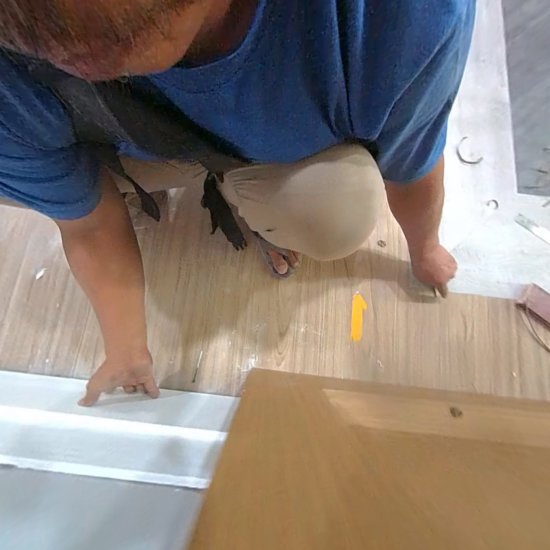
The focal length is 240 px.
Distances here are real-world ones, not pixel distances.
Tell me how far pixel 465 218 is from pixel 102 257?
84.9 centimetres

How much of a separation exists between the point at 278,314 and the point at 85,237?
0.415 meters

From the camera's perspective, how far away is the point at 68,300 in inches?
24.28

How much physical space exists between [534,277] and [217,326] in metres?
0.822

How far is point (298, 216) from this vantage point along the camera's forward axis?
9.88 inches

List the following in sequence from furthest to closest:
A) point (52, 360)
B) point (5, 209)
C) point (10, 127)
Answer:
1. point (5, 209)
2. point (52, 360)
3. point (10, 127)

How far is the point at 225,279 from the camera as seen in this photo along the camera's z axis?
635 millimetres

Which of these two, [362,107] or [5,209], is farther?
[5,209]

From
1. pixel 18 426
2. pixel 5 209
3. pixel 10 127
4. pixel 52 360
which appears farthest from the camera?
pixel 5 209

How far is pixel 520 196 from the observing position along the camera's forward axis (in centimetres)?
68.1

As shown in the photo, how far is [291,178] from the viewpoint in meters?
0.254

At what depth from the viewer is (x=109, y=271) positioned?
1.264 feet

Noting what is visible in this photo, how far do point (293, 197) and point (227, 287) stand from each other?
422mm

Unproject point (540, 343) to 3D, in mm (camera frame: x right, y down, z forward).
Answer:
(658, 169, 606)

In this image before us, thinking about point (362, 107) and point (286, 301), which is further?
point (286, 301)

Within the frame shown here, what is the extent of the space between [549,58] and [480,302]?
920mm

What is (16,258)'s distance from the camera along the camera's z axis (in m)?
0.637

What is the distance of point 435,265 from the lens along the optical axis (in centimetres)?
55.1

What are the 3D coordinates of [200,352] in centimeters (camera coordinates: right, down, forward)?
(-18.1, 18.9, 59.9)

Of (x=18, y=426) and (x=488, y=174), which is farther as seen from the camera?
(x=488, y=174)

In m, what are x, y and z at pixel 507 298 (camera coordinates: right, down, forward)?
(0.591, 0.059, 0.622)

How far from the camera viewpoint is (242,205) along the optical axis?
326mm

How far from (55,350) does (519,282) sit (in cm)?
116.7
